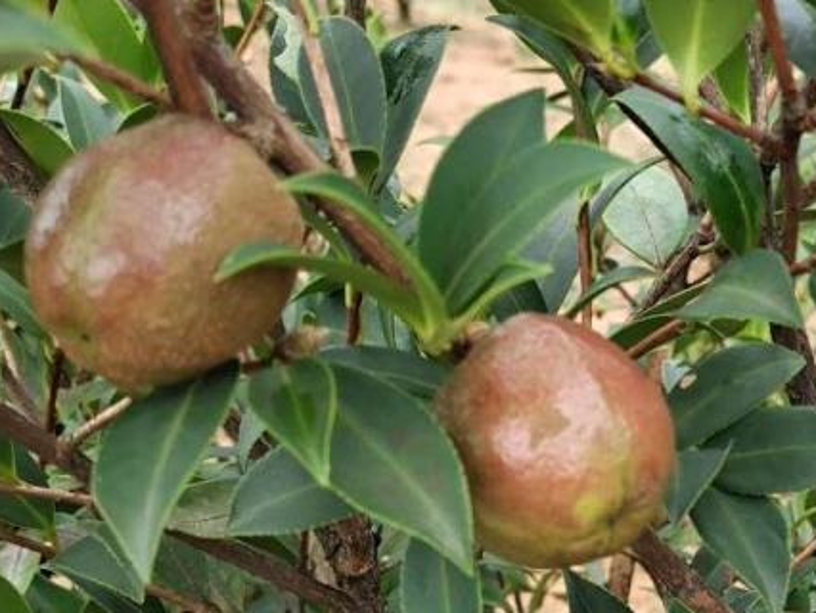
Would a 2in slot accommodate the camellia fruit @ 158,251 widthwise?
Answer: Yes
At what distance from the camera does the camellia fruit @ 158,251 appear? Tell me briefly.
Answer: From the viewpoint of this photo, the camellia fruit @ 158,251 is 11.7in away.
